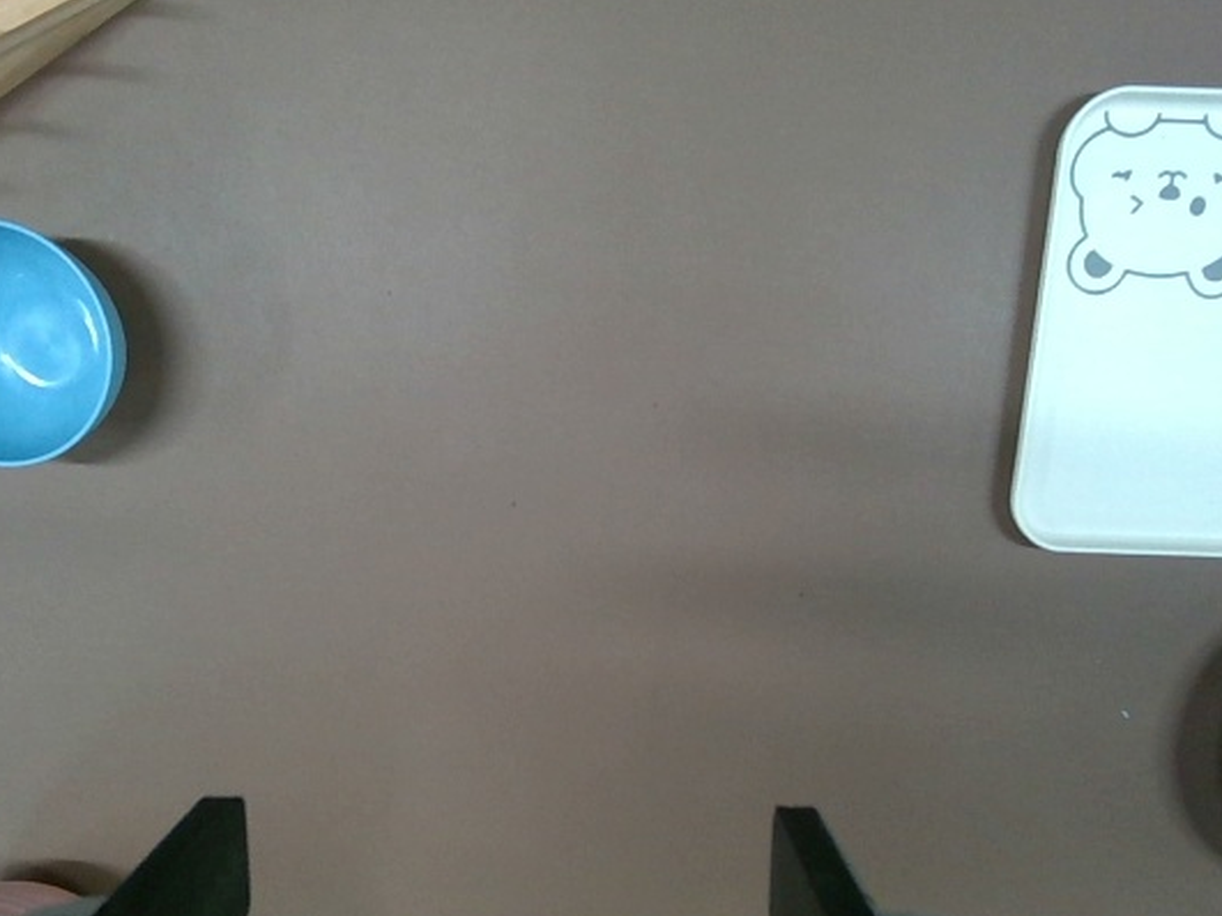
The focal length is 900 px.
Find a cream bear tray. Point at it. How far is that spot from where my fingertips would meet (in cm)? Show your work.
Where the fingertips would meet: at (510, 856), depth ≈ 16.4 cm
Cream bear tray: at (1161, 394), depth ≈ 53.4 cm
Forward = object depth - fingertip depth = 53.4 - 16.4 = 37.0 cm
Right of the fingertips ≈ 36.9 cm
Down from the fingertips ≈ -13.7 cm
Distance = sqrt(forward^2 + right^2 + down^2) = sqrt(37.0^2 + 36.9^2 + (-13.7)^2) = 54.0 cm
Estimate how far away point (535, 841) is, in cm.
60.1
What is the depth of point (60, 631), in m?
0.579
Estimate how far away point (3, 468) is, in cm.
55.9
